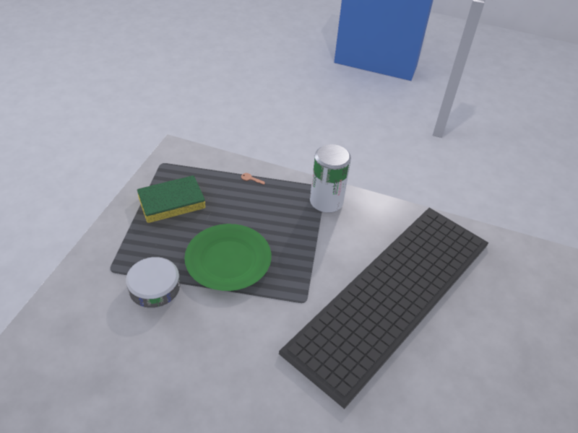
> how far between the can seen at x=329, y=177 and the keyboard seen at x=382, y=306
Spell it out.
twenty-five centimetres
> The can seen at x=329, y=177 is how far from the camera? Spell it out.
one hundred two centimetres
> What is the distance between the camera and the keyboard seen at x=382, y=306? Spell it out.
ninety-three centimetres
> Guess how far the plate seen at x=227, y=257 is from the lens. Spell it out.
one hundred centimetres
